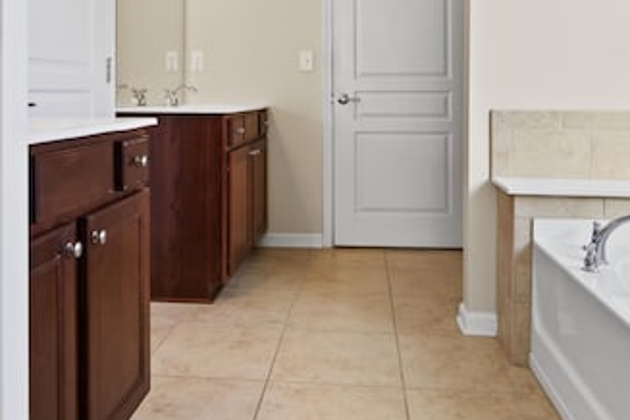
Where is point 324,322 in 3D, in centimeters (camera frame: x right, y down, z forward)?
(4, 46, 276)

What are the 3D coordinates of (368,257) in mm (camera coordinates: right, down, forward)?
(311, 264, 3869)

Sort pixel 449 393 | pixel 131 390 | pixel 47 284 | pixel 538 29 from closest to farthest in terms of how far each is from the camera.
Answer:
1. pixel 47 284
2. pixel 131 390
3. pixel 449 393
4. pixel 538 29

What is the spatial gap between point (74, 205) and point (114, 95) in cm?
143

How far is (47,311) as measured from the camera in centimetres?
121

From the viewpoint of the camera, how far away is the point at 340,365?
7.65 ft

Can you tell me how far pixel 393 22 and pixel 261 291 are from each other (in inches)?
72.4

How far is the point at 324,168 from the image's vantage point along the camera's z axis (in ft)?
13.1

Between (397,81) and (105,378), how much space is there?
9.37 ft

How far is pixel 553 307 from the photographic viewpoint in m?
2.13

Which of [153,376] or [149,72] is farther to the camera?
[149,72]

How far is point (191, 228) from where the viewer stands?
2910 millimetres

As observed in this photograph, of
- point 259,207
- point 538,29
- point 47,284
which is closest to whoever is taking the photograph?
point 47,284

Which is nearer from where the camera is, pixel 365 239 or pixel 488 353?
pixel 488 353

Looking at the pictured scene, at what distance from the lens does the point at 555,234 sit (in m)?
2.32

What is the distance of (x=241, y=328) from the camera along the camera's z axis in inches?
105

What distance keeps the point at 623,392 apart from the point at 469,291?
1079 millimetres

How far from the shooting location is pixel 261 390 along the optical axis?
2.13 meters

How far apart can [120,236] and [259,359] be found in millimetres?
981

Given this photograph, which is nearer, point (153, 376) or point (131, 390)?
point (131, 390)

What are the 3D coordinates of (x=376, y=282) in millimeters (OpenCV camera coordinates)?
(308, 355, 3372)

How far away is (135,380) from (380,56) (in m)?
2.72

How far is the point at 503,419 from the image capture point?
196 cm
